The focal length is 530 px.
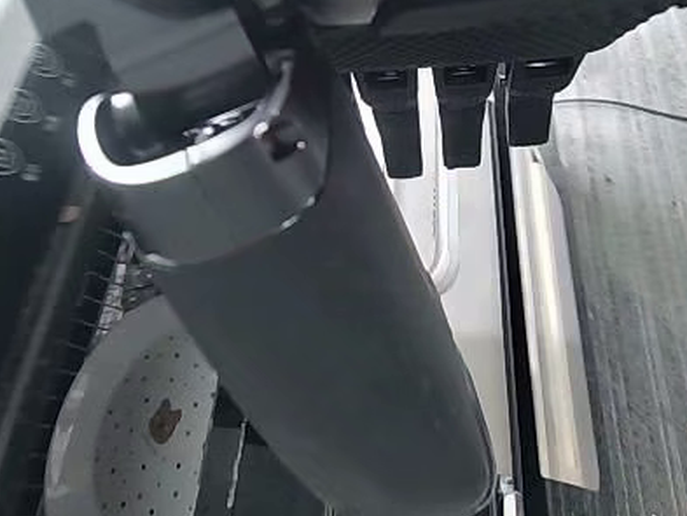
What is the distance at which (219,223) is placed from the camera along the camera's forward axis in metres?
0.061

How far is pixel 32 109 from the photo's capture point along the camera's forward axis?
0.212 m

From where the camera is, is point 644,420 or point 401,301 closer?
point 401,301

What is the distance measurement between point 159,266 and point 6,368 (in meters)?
0.164

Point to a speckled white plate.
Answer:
(126, 446)

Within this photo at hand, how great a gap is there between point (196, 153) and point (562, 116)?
85.3cm

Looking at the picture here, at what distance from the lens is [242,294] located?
6.7 cm

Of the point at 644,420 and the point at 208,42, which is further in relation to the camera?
the point at 644,420

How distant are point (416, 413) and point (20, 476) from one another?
171mm

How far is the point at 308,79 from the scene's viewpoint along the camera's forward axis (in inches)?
2.33

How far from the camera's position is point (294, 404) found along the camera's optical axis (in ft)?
0.259

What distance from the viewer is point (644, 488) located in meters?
0.563

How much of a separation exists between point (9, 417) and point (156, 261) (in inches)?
6.56

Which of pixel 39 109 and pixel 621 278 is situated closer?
pixel 39 109

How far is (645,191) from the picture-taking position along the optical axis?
66.9 centimetres

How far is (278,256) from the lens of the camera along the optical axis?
65mm

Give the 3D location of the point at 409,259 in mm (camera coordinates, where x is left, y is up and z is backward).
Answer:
(-10, 0, -80)

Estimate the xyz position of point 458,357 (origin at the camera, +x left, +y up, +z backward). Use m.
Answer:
(-0.021, -0.018, -0.095)
